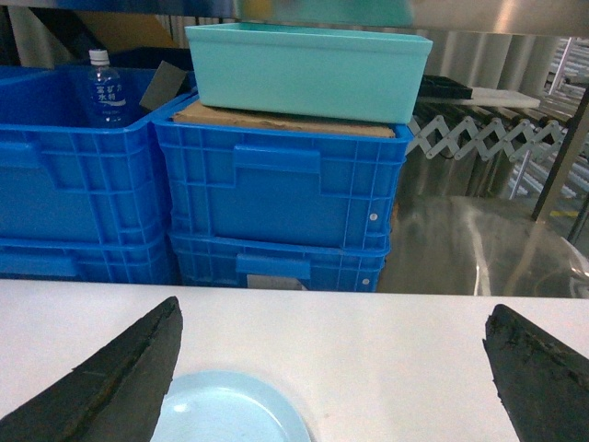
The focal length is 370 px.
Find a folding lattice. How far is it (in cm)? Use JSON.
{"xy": [479, 138], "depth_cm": 115.8}
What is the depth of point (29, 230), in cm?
47.3
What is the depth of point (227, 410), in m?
0.337
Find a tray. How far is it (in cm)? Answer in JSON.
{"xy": [231, 409], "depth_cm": 33.8}
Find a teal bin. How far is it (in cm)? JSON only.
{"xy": [308, 69], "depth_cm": 47.0}
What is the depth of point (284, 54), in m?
0.464
